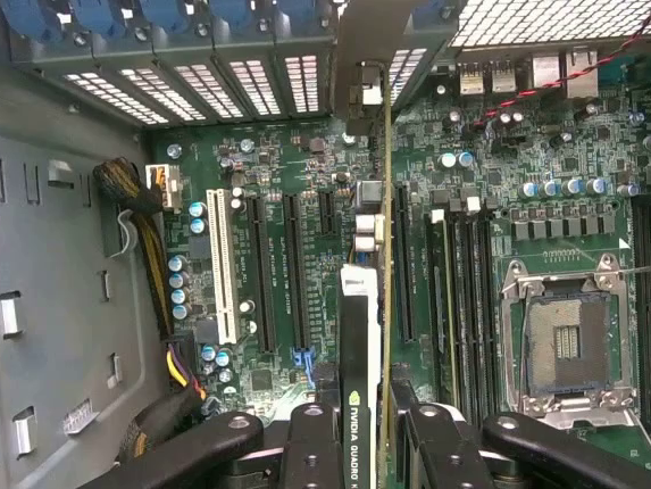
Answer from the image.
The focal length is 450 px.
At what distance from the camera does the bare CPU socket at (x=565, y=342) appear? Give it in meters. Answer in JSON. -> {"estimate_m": 0.263}
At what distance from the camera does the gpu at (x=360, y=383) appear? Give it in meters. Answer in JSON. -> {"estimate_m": 0.133}
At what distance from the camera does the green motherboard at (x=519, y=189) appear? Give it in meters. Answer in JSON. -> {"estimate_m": 0.255}
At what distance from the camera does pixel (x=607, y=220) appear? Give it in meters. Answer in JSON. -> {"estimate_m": 0.253}
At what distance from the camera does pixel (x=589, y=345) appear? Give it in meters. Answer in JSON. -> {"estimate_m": 0.262}
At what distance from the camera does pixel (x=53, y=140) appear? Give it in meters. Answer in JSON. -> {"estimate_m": 0.171}
